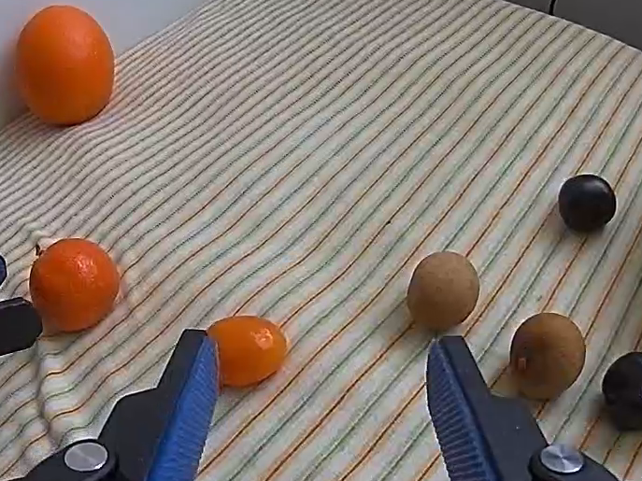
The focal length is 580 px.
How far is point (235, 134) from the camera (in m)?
0.30
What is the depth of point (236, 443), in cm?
17.6
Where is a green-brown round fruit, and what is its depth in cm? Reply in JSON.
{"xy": [548, 352], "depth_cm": 16.1}
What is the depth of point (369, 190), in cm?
25.3
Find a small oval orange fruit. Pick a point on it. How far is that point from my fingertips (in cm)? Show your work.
Where the fingertips would meet: at (321, 361), depth ≈ 12.9 cm
Small oval orange fruit: at (252, 344), depth ≈ 18.5 cm
Forward = object depth − fingertip depth = 18.5 − 12.9 = 5.6 cm
Right of the fingertips ≈ -2.2 cm
Down from the fingertips ≈ 1.0 cm
Straight-line distance = √(forward² + right² + down²) = √(5.6² + (-2.2)² + 1.0²) = 6.1 cm
